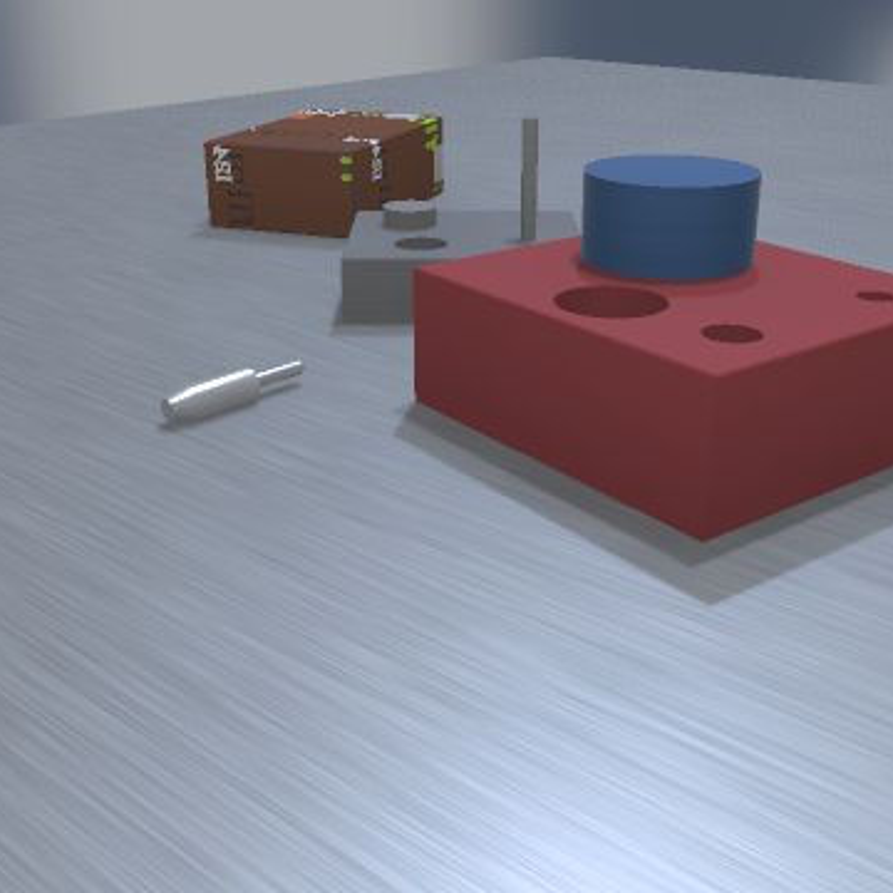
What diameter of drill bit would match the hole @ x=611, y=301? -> 27 millimetres
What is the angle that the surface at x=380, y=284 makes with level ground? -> 90 degrees
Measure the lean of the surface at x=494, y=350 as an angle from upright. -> 0 degrees
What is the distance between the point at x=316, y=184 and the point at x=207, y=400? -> 202 millimetres
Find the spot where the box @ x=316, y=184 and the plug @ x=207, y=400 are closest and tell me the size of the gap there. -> 166 millimetres
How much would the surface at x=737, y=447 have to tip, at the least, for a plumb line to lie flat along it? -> 0 degrees
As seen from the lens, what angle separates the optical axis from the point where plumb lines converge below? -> 67 degrees
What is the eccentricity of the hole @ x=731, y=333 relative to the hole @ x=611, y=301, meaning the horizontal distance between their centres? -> 34 millimetres
